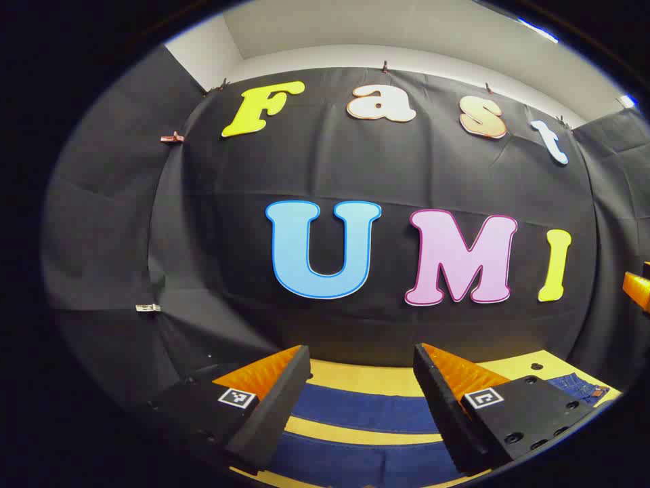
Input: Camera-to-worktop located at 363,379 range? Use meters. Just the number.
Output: 0.555
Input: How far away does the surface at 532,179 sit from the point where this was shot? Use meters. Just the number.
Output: 0.467
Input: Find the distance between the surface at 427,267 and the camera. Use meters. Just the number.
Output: 0.544
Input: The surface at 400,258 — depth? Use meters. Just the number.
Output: 0.564
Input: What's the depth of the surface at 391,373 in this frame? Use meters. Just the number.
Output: 0.565
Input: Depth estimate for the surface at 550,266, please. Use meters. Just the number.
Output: 0.441
